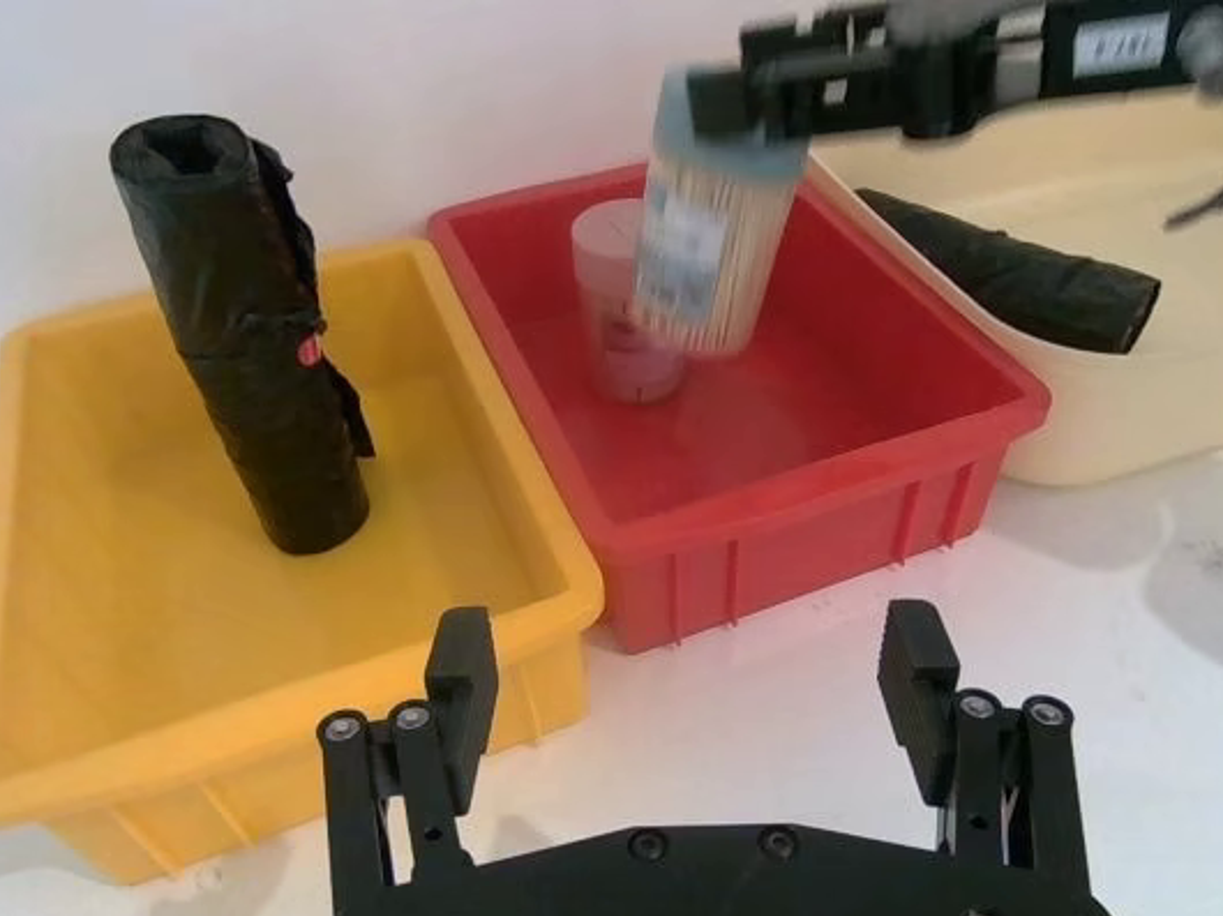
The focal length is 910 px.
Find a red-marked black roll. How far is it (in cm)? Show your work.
Position in the image: (250, 349)
Edges: (181, 115), (330, 547)
Span in pixels = √((330 − 181)² + (547 − 115)²) = 457 px
Actual span ≈ 16.7 cm
Depth = focal length × actual span ÷ span in pixels = 910 × 16.7 ÷ 457 = 33.3 cm
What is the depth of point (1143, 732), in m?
0.317
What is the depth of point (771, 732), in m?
0.317
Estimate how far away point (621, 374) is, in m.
0.427
